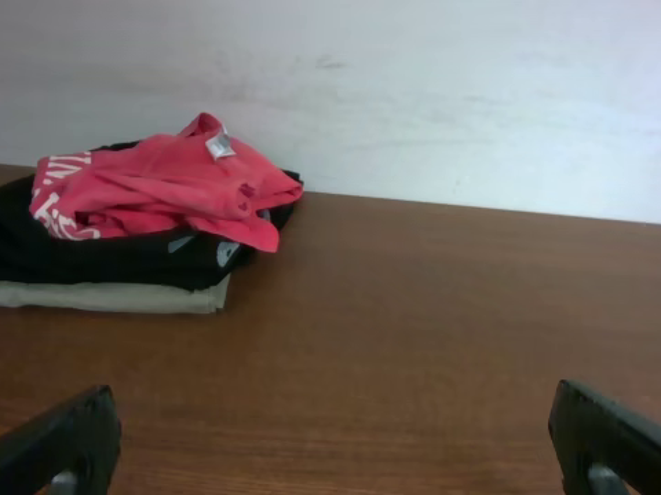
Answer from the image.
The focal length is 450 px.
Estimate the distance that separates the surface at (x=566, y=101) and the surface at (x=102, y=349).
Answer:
roughly 576 millimeters
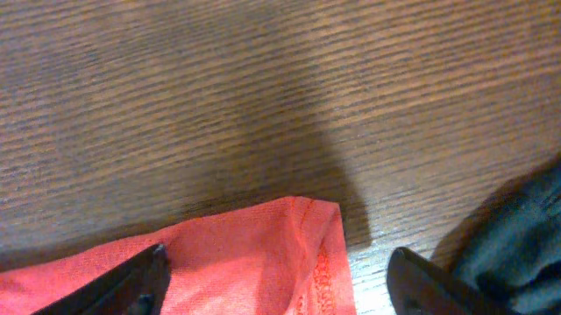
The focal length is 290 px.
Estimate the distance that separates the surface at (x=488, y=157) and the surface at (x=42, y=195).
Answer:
roughly 162 millimeters
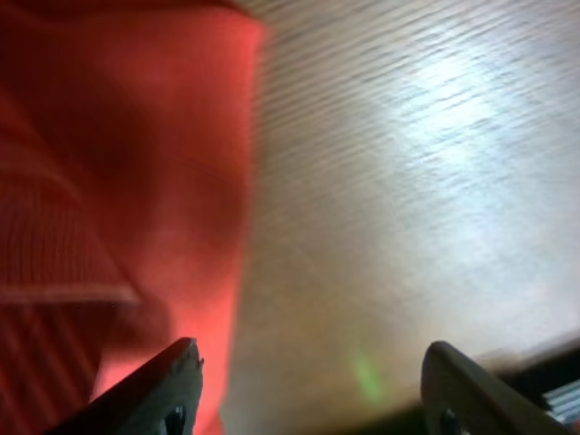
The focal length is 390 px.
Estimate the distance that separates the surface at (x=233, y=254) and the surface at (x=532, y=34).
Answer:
roughly 109 millimeters
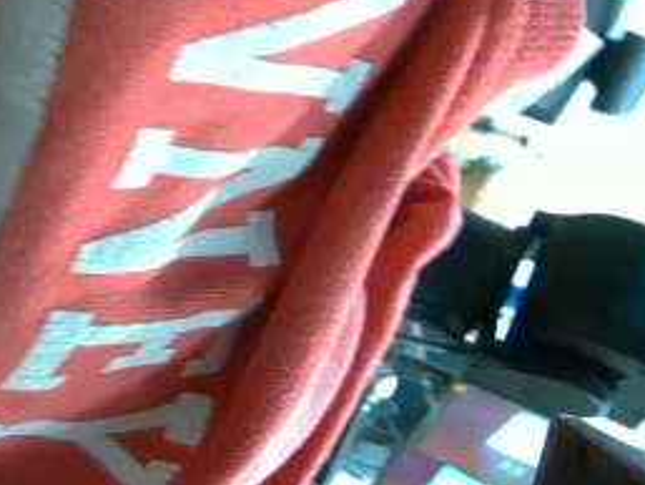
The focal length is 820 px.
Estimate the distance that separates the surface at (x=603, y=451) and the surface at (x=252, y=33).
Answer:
roughly 56 millimeters
